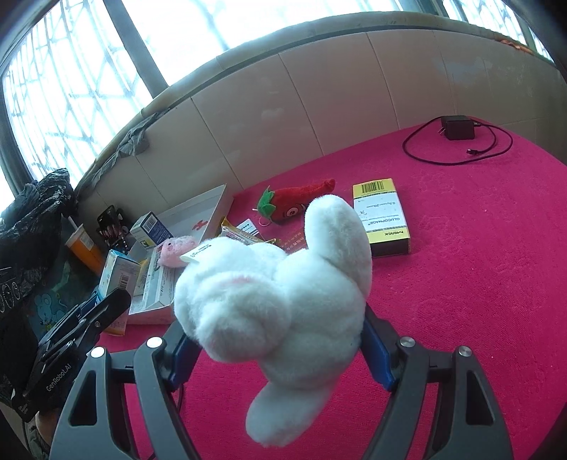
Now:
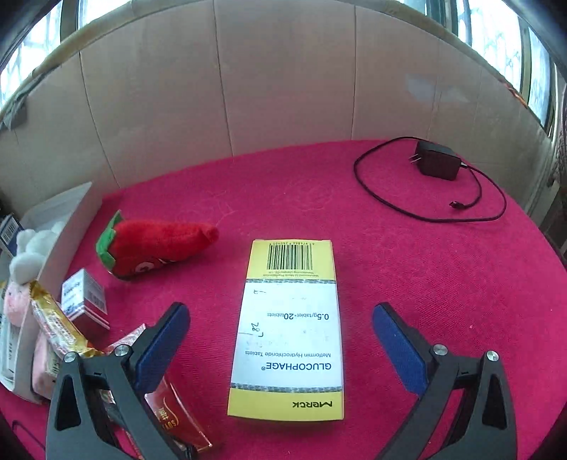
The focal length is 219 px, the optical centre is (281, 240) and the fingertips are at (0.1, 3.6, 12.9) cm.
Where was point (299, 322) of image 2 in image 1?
[381, 206]
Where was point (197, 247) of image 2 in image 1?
[324, 193]
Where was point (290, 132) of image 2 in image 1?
[356, 132]
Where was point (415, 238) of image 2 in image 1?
[443, 174]
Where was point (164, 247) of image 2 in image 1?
[305, 196]
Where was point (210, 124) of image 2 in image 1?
[303, 137]
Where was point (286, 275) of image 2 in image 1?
[372, 193]
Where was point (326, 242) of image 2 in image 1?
[390, 179]
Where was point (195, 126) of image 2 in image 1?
[293, 139]
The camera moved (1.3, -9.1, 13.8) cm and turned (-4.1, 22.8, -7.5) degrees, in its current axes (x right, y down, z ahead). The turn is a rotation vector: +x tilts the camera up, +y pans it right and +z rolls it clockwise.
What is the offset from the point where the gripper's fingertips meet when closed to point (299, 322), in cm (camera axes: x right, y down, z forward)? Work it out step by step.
Same point in image 1: (381, 206)
Lens distortion: small
Without the rotation = (381, 206) rotated by (4.1, -22.8, 7.5) degrees = (293, 200)
Shift in y = 200 - 322 = -122 px
Pixels from centre = 200 - 240 = -40 px
Depth = (focal length * move down - pixels from centre * move ahead) / shift = (219 * (-9.1) - (-40) * 13.8) / (-122) = (-1992.9 - (-552)) / (-122) = -1440.9 / (-122) = 11.8 cm
Right of the camera: about 1.0 cm
Down from the camera: about 4.7 cm
Offset = (right, down, depth) - fingertips = (1.0, 4.7, 11.8) - (0.1, 3.6, 12.9) = (0.9, 1.1, -1.1) cm
Between the fingers? yes
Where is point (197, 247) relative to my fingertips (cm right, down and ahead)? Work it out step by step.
Same point in image 1: (324, 193)
Lens distortion: small
Without the rotation = (324, 193) rotated by (4.1, -22.8, 7.5) degrees = (243, 177)
Shift in y = 177 - 247 = -70 px
Pixels from centre = 177 - 240 = -63 px
Depth = (focal length * move down - pixels from centre * move ahead) / shift = (219 * (-9.1) - (-63) * 13.8) / (-70) = (-1992.9 - (-869.4)) / (-70) = -1123.5 / (-70) = 16.1 cm
Right of the camera: about -6.4 cm
Down from the camera: about 0.6 cm
Offset = (right, down, depth) - fingertips = (-6.4, 0.6, 16.1) - (0.1, 3.6, 12.9) = (-6.5, -3.0, 3.2) cm
Between the fingers? no
